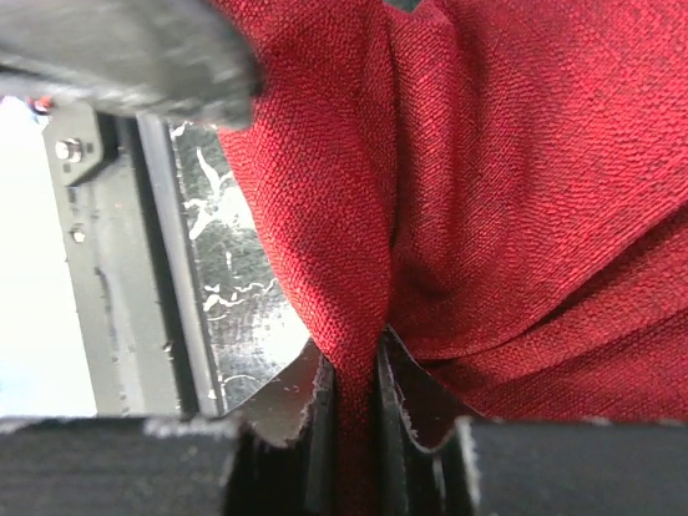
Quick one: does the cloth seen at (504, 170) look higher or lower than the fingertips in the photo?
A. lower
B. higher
B
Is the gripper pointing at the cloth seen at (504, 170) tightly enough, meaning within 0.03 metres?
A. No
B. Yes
A
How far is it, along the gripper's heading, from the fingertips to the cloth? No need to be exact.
0.01 metres
